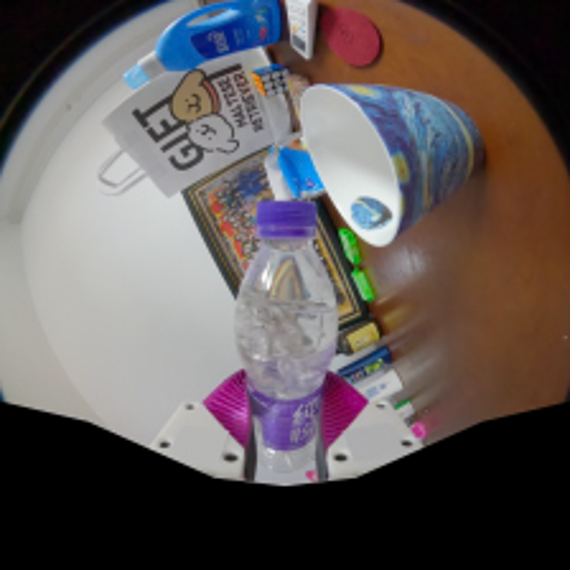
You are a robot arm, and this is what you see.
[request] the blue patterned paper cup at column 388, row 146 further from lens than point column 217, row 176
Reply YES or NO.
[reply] NO
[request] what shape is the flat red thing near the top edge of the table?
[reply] round, like a disc
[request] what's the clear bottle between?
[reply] The clear bottle is between the two magenta gripper fingers.
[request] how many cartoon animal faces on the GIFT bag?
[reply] two
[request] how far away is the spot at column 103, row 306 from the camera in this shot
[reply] The spot at column 103, row 306 has a depth from the camera of 68.1 cm.
